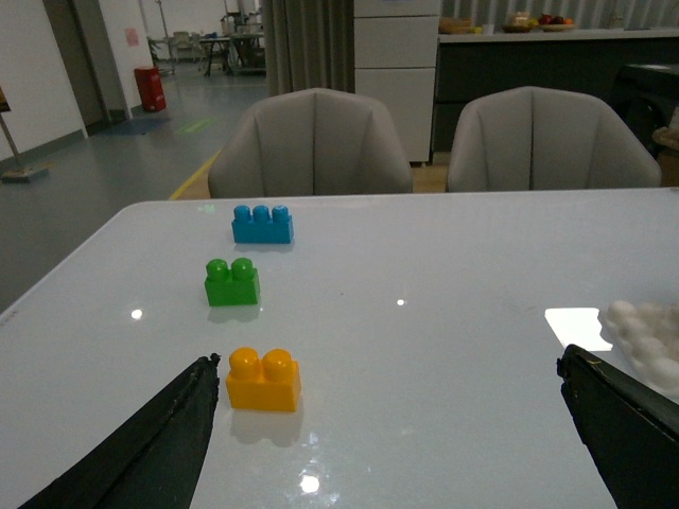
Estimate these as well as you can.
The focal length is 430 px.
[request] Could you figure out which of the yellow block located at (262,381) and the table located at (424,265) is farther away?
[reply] My answer is the table.
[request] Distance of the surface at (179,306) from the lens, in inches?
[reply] I'd estimate 22.0 inches.
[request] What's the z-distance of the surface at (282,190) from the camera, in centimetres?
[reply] It's 108.4 centimetres away.
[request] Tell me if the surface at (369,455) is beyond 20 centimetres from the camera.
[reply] Yes
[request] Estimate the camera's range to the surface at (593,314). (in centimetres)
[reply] Somewhere near 51.2 centimetres.
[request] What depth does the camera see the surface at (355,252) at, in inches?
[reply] Roughly 26.5 inches.
